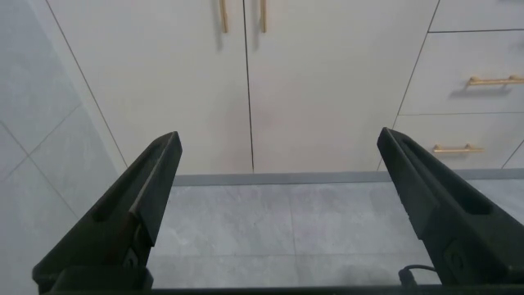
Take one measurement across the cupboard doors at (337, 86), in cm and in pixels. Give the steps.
True size ≈ 41.8 cm
Edge pixels: (250, 86), (406, 86)
Size in the image = 406 - 250 = 156 px
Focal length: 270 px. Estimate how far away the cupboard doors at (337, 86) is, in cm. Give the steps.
Distance from the camera = focal length · true size / size in the image = 270 · 41.8 / 156 = 72.3 cm
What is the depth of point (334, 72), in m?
0.681
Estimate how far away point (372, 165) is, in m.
0.909
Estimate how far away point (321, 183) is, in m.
1.038
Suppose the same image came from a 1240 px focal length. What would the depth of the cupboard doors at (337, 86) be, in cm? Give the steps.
Distance from the camera = focal length · true size / size in the image = 1240 · 41.8 / 156 = 332.3 cm
